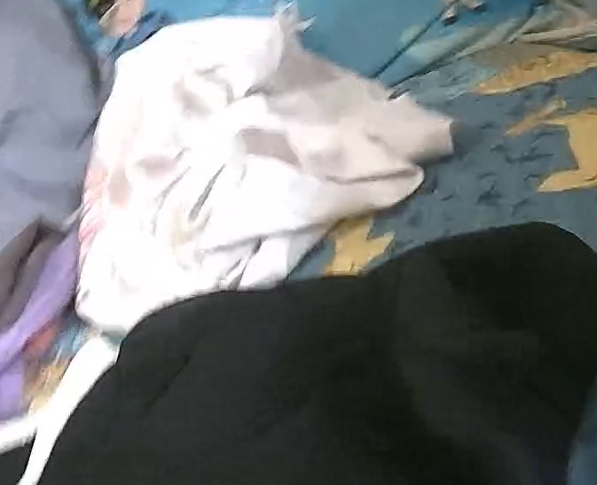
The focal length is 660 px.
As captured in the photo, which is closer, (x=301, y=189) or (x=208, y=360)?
(x=208, y=360)

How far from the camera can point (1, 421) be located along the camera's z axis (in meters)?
0.403

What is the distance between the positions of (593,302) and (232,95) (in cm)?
33.8

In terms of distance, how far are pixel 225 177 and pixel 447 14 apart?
26.6cm

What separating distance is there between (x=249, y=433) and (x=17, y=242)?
39.7cm

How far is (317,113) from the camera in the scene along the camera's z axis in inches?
18.20

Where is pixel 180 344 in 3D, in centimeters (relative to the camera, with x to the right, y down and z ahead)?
(-4.9, 4.1, 27.1)

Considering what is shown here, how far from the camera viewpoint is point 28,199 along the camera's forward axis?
0.759 m

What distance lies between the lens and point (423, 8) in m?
0.497

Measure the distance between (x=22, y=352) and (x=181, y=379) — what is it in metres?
0.222

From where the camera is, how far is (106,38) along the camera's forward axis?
0.609m

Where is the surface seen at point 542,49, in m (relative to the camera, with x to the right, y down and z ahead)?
(0.169, -0.147, 0.443)

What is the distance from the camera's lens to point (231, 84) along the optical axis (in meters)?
0.451

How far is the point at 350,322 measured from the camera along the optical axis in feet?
0.717

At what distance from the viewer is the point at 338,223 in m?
0.338

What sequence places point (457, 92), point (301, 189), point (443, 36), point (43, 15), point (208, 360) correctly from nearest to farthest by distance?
1. point (208, 360)
2. point (301, 189)
3. point (457, 92)
4. point (443, 36)
5. point (43, 15)

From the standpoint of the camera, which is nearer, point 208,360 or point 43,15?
point 208,360

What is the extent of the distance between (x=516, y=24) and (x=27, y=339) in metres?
0.424

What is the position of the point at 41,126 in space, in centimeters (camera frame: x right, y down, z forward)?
(-30.0, -14.8, 73.1)

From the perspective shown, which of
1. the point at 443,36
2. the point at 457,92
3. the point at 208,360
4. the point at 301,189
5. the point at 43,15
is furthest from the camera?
the point at 43,15

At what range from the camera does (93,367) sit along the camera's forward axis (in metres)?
0.331

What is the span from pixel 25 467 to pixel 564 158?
1.036ft
